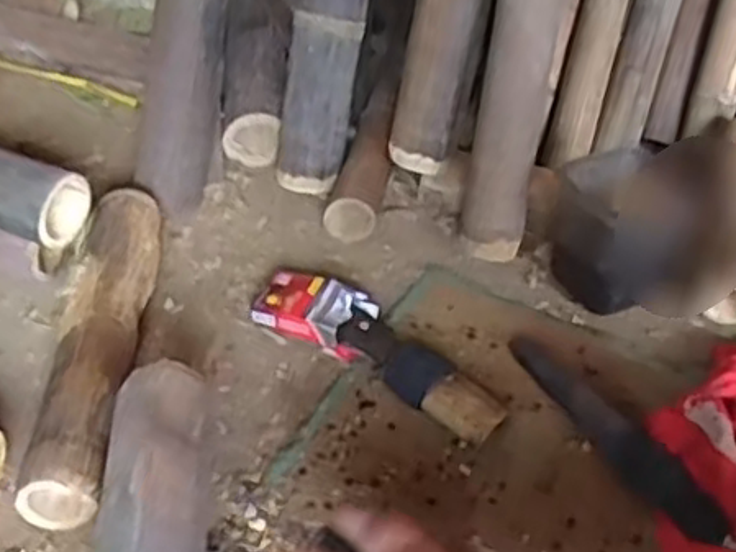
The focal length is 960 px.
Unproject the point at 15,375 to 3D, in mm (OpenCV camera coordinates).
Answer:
(-296, 84, 811)

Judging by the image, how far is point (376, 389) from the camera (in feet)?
2.686

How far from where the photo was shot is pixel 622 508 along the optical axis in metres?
0.735

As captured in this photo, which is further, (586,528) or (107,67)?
(107,67)

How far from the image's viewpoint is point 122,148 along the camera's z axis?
1.081m

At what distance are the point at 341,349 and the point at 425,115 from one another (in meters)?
0.266

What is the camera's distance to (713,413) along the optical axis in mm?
738

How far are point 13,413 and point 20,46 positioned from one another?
589 millimetres

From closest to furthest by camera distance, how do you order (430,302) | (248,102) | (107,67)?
(430,302) < (248,102) < (107,67)

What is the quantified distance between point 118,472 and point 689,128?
31.08 inches

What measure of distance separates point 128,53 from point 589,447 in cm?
72.4

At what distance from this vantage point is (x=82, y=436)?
697 mm

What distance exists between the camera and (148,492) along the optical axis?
1.891 feet

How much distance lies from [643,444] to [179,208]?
497 mm

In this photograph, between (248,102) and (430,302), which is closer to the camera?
(430,302)

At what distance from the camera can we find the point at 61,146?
1088 millimetres

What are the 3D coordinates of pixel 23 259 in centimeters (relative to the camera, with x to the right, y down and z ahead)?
(-30.9, -1.5, 86.8)

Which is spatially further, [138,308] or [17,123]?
[17,123]

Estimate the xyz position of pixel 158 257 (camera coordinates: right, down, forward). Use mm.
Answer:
(-194, -17, 893)

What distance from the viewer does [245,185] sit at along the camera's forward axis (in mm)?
1034

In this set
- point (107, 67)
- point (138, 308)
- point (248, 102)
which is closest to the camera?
point (138, 308)

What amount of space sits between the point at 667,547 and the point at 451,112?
0.473 metres

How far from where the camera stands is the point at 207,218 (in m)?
0.989
